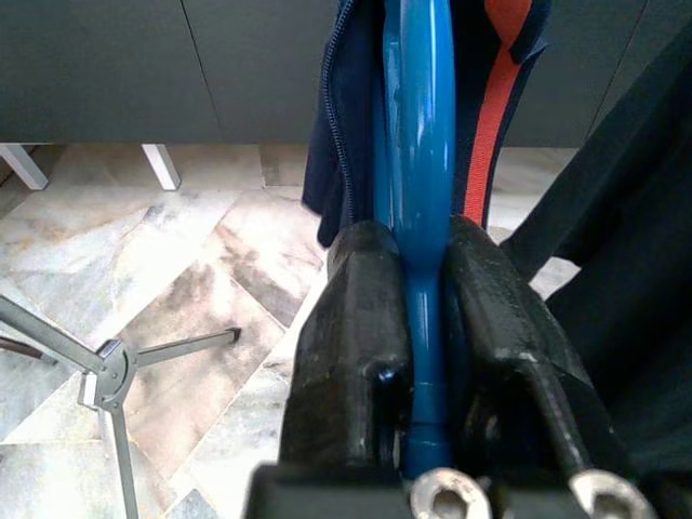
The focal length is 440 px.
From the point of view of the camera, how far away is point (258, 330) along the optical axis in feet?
3.02

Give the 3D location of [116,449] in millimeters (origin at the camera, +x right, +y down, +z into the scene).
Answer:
(-300, 253, 556)

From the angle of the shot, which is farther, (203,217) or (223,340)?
(203,217)

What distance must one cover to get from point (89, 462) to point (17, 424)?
0.605 ft

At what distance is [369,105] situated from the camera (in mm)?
109

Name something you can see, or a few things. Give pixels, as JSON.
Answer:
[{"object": "blue hanger", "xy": [420, 162]}]

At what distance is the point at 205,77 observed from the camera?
811 millimetres

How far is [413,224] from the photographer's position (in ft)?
0.24

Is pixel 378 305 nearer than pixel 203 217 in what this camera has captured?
Yes

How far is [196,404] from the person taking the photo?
0.82 m

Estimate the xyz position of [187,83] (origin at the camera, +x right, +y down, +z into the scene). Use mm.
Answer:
(-306, -327, 826)

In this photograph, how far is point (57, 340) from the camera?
0.48m

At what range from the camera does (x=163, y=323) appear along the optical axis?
95.0 cm

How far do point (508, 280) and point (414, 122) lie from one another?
0.03 meters

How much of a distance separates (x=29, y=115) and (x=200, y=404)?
699 millimetres

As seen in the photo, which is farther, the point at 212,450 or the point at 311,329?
the point at 212,450

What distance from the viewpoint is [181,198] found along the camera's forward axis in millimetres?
1250

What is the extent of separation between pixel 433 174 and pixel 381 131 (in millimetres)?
45
